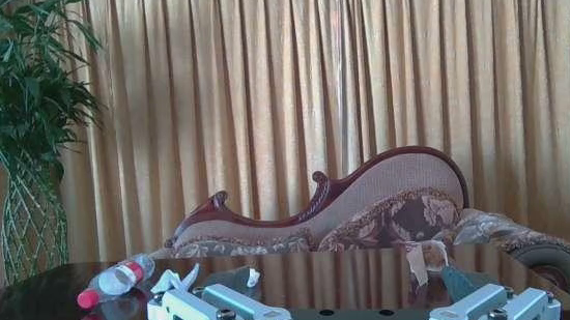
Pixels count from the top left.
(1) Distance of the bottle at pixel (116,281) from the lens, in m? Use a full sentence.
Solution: The z-distance from the camera to the bottle at pixel (116,281) is 0.810 meters.
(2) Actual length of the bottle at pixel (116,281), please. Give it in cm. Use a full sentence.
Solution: At full length, the bottle at pixel (116,281) measures close to 18.1 centimeters.
